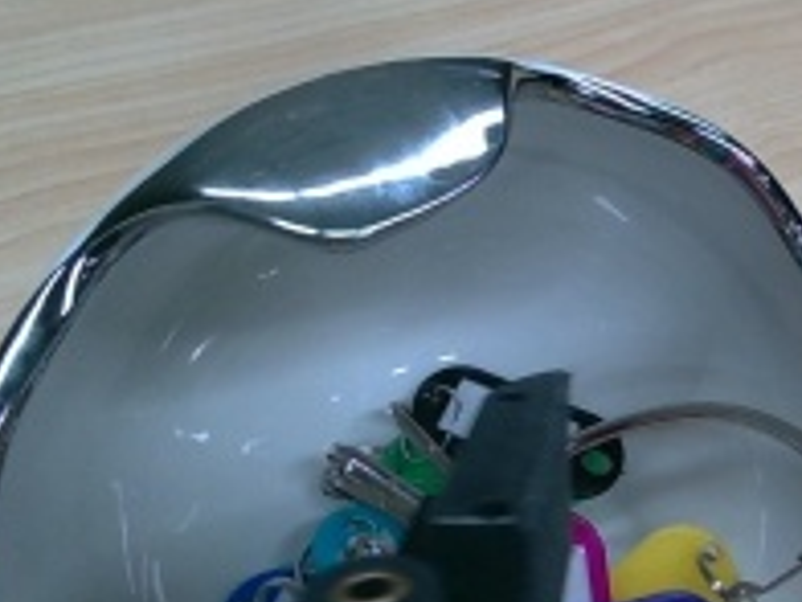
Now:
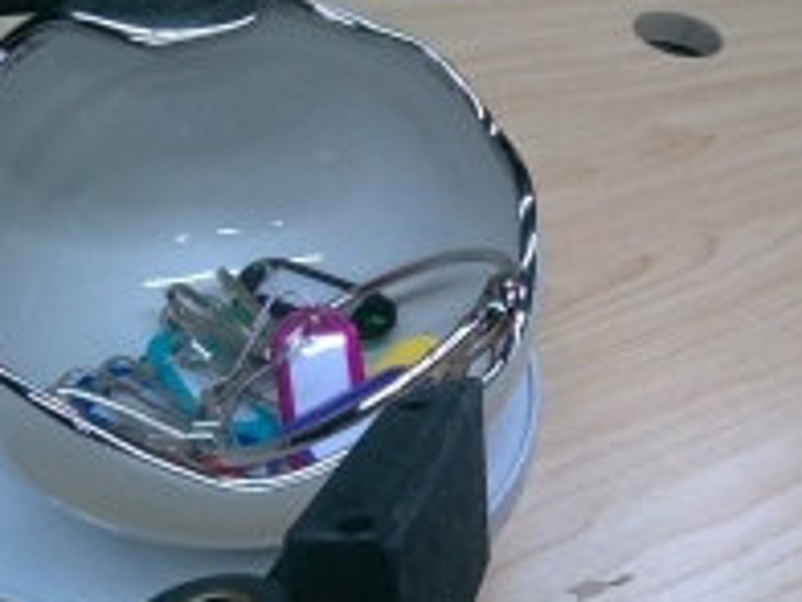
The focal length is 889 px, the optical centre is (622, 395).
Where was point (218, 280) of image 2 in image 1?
[392, 420]
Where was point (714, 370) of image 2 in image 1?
out of view
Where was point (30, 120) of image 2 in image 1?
[141, 307]
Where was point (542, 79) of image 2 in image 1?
[741, 5]
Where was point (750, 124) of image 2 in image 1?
out of view
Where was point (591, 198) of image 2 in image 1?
out of view
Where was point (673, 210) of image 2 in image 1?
out of view
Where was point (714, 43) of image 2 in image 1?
out of view
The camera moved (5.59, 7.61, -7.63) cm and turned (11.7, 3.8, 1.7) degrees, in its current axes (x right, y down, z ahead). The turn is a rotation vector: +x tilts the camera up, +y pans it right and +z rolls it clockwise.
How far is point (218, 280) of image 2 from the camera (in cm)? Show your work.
Same point in image 1: (392, 420)
Lens distortion: small
Without the rotation = (392, 420) rotated by (-11.7, -3.8, -1.7) degrees = (324, 616)
Parallax in y = 616 - 280 = 336 px
Pixels from centre = 616 - 395 = 221 px
Depth = (focal length * move down - pixels from centre * move ahead) / parallax = (889 * 7.61 - 221 * (-7.63)) / 336 = (6765.29 - (-1686.23)) / 336 = 8451.52 / 336 = 25.2 cm
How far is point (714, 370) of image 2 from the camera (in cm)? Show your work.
Same point in image 1: out of view, so can't triangulate
Estimated depth ≈ 31.3 cm
